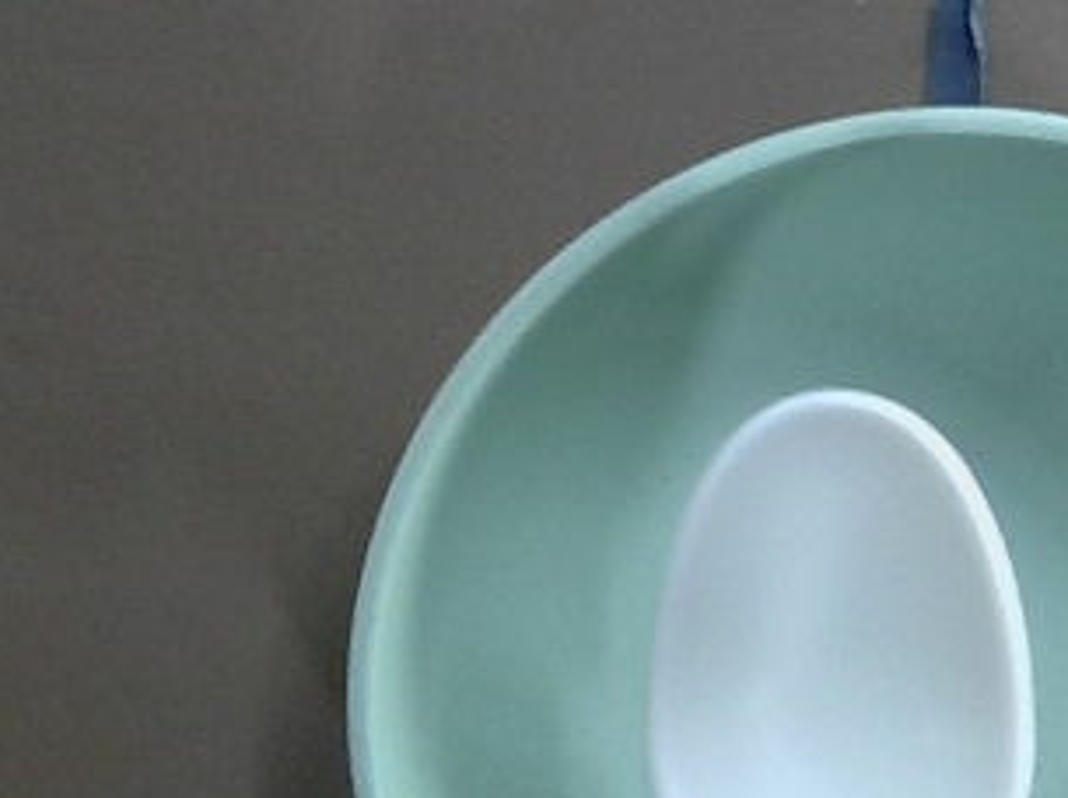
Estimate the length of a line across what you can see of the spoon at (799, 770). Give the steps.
Real span ≈ 3.8 cm
Opposite edges: (653, 770), (1031, 770)
Span in the image = 1031 - 653 = 378 px
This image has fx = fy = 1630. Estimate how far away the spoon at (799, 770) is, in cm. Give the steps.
Distance from the camera = focal length · real span / span in the image = 1630 · 3.8 / 378 = 16.4 cm
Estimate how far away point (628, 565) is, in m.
0.23
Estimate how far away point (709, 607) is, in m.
0.17
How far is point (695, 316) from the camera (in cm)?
21.7
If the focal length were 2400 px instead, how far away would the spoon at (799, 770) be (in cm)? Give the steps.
Distance from the camera = focal length · real span / span in the image = 2400 · 3.8 / 378 = 24.1 cm
